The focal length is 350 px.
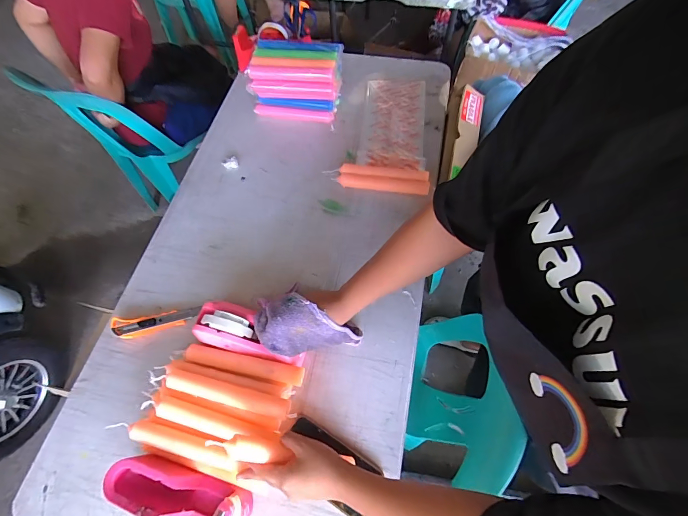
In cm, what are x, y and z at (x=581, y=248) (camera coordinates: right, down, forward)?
(16.5, -0.7, 24.1)

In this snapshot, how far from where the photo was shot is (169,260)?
72.5 centimetres

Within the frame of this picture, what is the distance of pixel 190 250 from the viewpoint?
0.74m

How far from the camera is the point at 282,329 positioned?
52.3 centimetres

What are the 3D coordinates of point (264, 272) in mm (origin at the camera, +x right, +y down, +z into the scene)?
(-163, 29, 704)

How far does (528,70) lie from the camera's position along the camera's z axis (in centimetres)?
132.2

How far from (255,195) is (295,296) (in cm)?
35.1

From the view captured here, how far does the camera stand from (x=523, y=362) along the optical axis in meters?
0.29

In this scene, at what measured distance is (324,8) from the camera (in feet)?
5.81

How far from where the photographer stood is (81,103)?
0.98 meters

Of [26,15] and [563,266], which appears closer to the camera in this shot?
[563,266]

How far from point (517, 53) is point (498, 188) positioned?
141.2 cm

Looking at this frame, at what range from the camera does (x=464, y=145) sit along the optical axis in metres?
0.80

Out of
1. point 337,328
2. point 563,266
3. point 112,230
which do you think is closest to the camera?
point 563,266

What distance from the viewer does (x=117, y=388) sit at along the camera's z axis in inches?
24.44

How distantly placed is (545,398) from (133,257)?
68.60 inches

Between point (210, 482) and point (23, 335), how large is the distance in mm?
1062

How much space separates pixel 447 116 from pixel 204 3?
1391mm

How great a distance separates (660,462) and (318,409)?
0.47 metres

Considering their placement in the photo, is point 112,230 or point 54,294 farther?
point 112,230

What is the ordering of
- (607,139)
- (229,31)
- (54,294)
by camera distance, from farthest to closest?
1. (229,31)
2. (54,294)
3. (607,139)

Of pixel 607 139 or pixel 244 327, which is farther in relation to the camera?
pixel 244 327

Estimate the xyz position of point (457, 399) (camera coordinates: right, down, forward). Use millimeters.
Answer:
(237, 297, 727)
